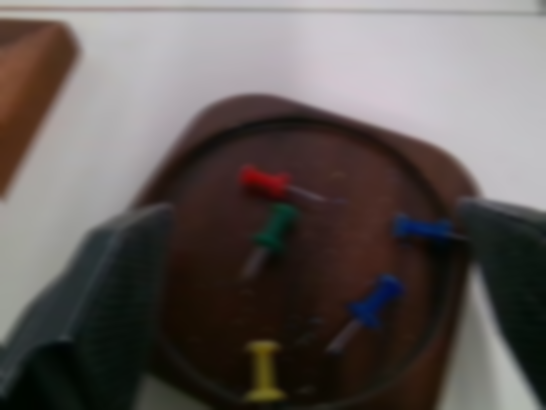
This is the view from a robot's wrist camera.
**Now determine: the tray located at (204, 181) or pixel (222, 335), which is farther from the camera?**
tray located at (204, 181)

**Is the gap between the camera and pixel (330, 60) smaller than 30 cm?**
Yes.

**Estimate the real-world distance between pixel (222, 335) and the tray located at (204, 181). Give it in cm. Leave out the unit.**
4.9

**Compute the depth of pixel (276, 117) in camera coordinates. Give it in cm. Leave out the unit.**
14.8

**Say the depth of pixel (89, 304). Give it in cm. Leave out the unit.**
6.0

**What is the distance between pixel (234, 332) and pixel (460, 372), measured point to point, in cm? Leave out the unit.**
6.1

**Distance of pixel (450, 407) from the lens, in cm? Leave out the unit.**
10.7

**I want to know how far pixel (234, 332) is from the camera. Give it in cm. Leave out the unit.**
11.2

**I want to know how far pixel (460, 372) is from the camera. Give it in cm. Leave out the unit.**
11.2

